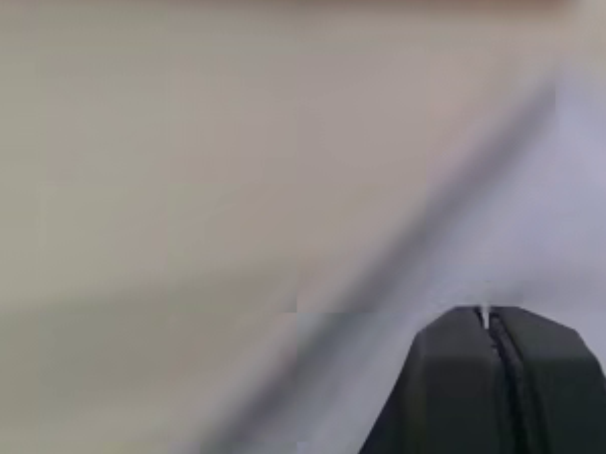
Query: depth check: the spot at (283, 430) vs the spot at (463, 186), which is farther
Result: The spot at (463, 186) lies farther out.
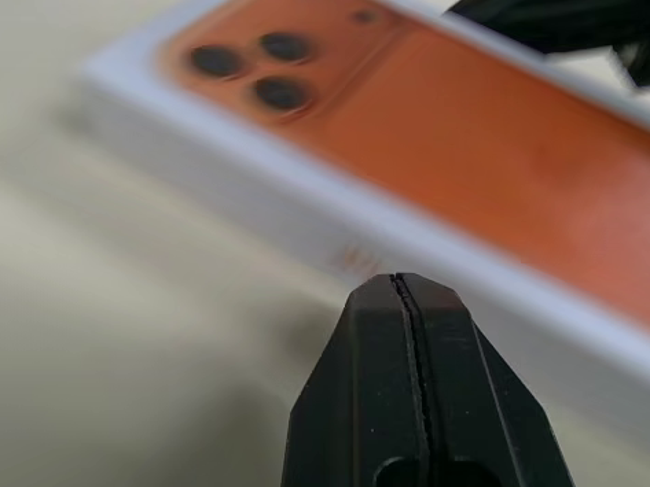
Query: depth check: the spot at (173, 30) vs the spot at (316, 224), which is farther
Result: The spot at (173, 30) lies farther out.
